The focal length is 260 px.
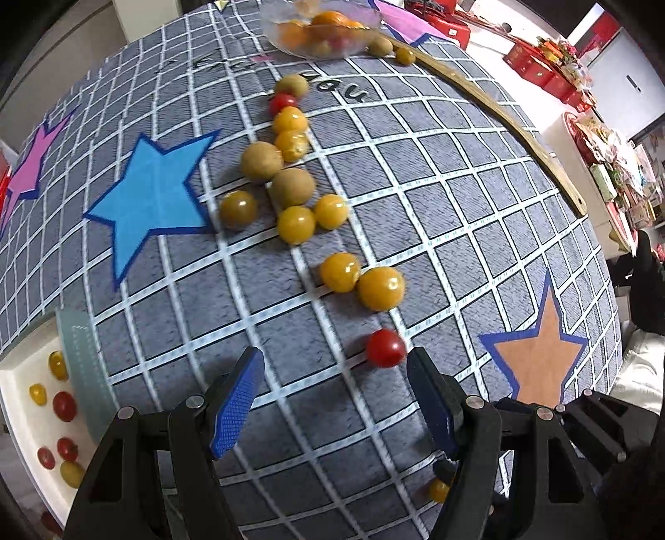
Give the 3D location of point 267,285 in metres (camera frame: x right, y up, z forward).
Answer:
(-0.037, -0.002, 0.137)

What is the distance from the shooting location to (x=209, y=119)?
154 mm

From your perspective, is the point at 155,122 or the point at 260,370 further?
the point at 155,122

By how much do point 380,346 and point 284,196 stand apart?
0.093 m

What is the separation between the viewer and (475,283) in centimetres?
15.3

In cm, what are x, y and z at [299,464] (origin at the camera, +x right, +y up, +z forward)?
(-2.1, -10.5, 12.0)

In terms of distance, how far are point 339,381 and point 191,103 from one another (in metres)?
0.246

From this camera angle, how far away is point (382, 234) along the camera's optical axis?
0.151 metres

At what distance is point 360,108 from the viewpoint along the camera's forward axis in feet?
0.558

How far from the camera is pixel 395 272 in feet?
0.425

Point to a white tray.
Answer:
[25,420]

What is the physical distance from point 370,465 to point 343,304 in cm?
10.0

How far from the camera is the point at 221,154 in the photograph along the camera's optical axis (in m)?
0.149

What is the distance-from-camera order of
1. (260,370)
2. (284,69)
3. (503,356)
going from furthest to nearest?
(284,69), (503,356), (260,370)

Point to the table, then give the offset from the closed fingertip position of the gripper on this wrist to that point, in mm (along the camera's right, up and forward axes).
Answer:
(437, 199), offset (71, 92, 30)

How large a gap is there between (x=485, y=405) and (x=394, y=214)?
0.396 feet

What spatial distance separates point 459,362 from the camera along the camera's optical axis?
0.466 feet

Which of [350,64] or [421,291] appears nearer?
[421,291]

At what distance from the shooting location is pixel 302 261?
142mm

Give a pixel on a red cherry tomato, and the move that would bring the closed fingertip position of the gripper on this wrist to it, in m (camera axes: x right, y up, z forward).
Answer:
(385,348), offset (0.026, 0.002, -0.008)
